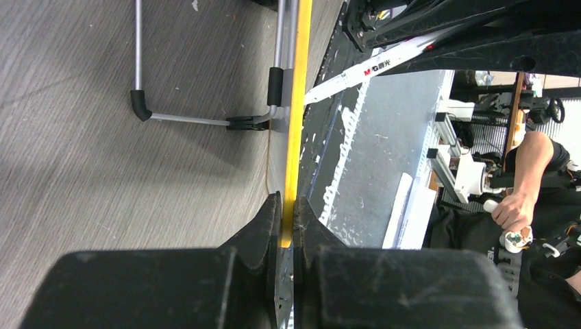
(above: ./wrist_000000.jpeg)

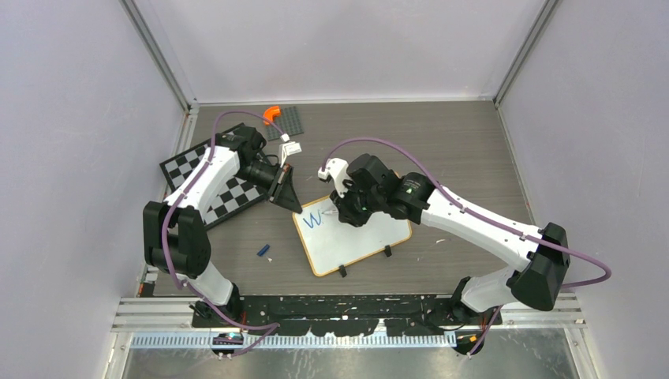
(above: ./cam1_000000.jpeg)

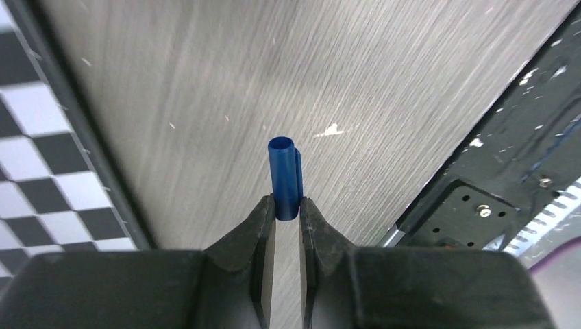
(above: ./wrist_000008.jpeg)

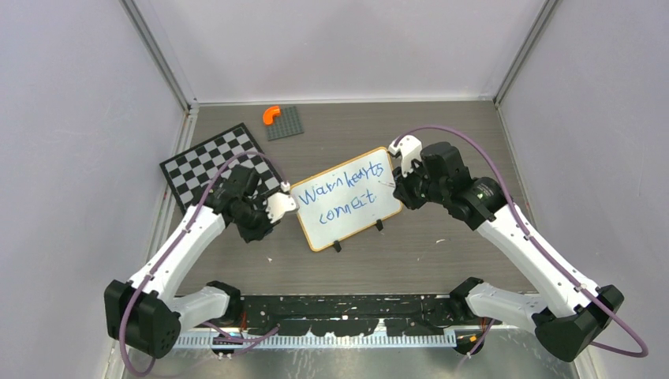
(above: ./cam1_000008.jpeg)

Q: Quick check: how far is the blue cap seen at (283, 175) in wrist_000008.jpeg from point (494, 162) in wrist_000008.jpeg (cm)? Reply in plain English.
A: approx 20.9 centimeters
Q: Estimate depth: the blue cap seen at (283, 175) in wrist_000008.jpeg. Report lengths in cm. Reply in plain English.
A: 12.7 centimeters, roughly.
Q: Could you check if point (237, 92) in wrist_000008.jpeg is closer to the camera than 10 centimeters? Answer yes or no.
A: No.
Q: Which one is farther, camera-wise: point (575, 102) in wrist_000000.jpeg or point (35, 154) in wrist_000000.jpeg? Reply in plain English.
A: Point (575, 102) in wrist_000000.jpeg is deeper.
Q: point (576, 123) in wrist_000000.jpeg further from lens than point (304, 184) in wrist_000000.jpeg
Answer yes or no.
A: Yes.
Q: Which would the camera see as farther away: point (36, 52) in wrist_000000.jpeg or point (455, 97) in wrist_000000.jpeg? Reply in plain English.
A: Point (455, 97) in wrist_000000.jpeg sits farther back.
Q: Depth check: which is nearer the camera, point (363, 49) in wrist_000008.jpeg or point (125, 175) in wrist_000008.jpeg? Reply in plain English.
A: Point (363, 49) in wrist_000008.jpeg is nearer.
